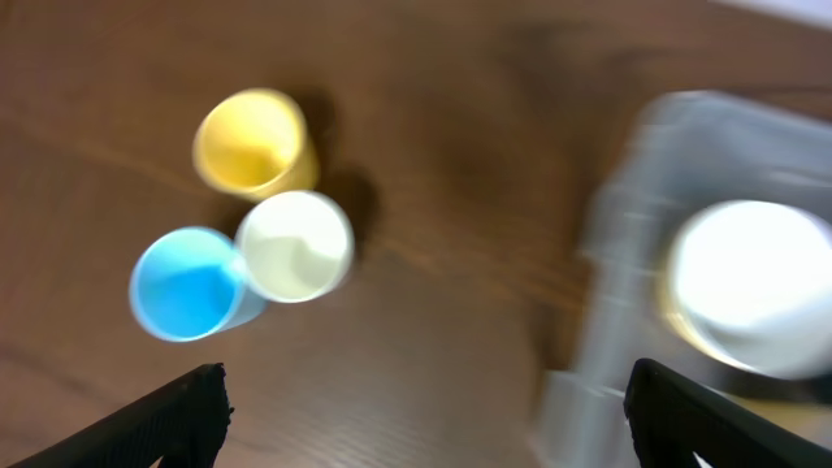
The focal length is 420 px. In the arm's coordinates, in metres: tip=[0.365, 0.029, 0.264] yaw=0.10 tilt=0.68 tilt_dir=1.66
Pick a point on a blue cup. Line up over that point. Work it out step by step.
Blue cup: pixel (195, 299)
Where the gripper would land: (414, 344)
Error right in the image: about -0.178 m
Error up in the image: about 0.034 m
Image right, in the arm's axes = (cos(yaw), sin(yaw)) = (cos(0.10), sin(0.10)) = (0.995, 0.100)
Image up, in the arm's axes = (-sin(yaw), cos(yaw)) = (-0.100, 0.995)
Move = error right * image right + error up * image up = -0.178 * (0.995, 0.100) + 0.034 * (-0.100, 0.995) = (-0.181, 0.016) m
Target = tip + move = (0.365, 0.029) + (-0.181, 0.016) = (0.184, 0.045) m
Length of the move = sqrt((-0.181)^2 + 0.016^2) = 0.182 m
Lined up to begin with (within 0.02 m)? 0.182 >= 0.02, so no
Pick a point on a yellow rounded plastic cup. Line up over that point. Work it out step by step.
Yellow rounded plastic cup: pixel (255, 161)
Where the gripper would land: (414, 344)
Error right in the image: about -0.145 m
Error up in the image: about 0.158 m
Image right, in the arm's axes = (cos(yaw), sin(yaw)) = (cos(0.10), sin(0.10)) = (0.995, 0.100)
Image up, in the arm's axes = (-sin(yaw), cos(yaw)) = (-0.100, 0.995)
Move = error right * image right + error up * image up = -0.145 * (0.995, 0.100) + 0.158 * (-0.100, 0.995) = (-0.160, 0.143) m
Target = tip + move = (0.365, 0.029) + (-0.160, 0.143) = (0.205, 0.172) m
Length of the move = sqrt((-0.160)^2 + 0.143^2) = 0.215 m
Lined up to begin with (within 0.02 m)? 0.215 >= 0.02, so no
